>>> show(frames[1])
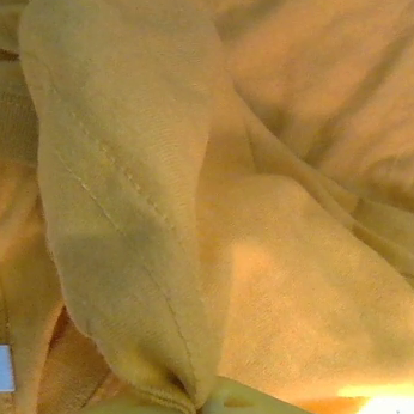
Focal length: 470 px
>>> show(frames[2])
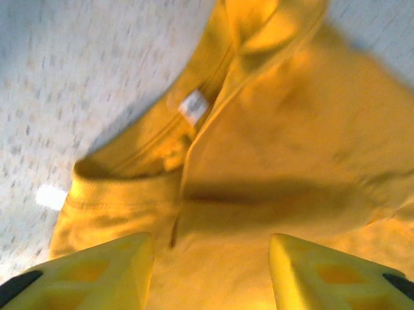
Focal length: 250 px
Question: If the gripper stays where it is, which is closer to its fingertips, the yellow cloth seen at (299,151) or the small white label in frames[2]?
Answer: small white label

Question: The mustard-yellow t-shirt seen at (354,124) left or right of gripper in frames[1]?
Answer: right

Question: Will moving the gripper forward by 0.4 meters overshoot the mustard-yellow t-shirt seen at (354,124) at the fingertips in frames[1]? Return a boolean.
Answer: True

